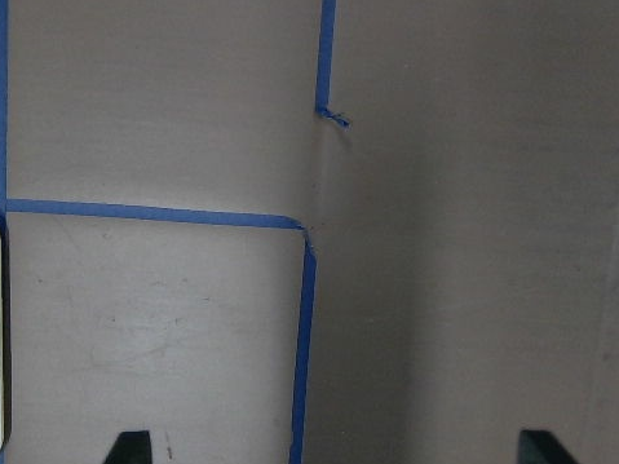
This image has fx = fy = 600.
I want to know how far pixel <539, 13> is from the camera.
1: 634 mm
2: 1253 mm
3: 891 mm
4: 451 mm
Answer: 4: 451 mm
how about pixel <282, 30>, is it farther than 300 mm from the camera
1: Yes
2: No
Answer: 1: Yes
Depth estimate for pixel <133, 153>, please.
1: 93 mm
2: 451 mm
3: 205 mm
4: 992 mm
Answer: 2: 451 mm
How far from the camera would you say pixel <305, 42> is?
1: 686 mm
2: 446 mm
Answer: 2: 446 mm
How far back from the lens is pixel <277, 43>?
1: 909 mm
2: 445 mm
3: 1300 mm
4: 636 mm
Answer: 2: 445 mm
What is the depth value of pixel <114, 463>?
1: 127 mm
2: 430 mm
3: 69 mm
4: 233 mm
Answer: 1: 127 mm
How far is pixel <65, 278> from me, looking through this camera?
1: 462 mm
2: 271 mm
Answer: 1: 462 mm
